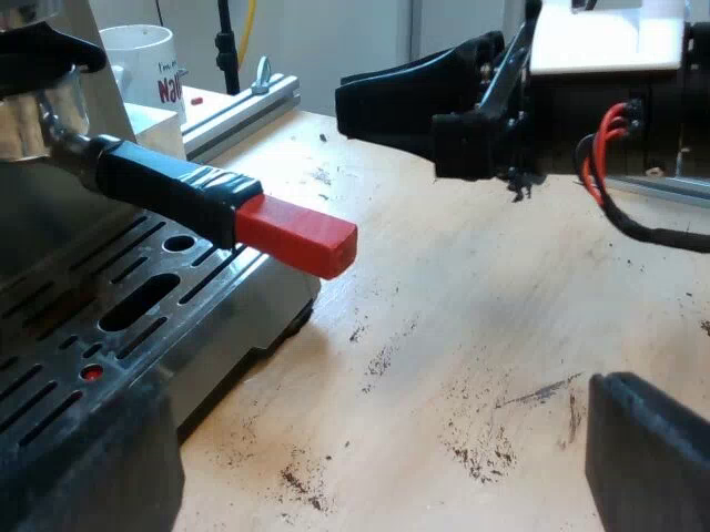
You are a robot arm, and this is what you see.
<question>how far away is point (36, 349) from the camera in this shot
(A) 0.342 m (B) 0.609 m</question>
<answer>A</answer>
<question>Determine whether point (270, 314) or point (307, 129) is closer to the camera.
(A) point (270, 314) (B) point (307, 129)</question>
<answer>A</answer>
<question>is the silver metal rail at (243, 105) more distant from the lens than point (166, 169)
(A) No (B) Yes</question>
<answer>B</answer>
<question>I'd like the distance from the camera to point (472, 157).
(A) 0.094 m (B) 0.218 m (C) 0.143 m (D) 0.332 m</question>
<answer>B</answer>
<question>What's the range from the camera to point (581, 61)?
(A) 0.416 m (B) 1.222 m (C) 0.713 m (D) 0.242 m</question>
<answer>D</answer>
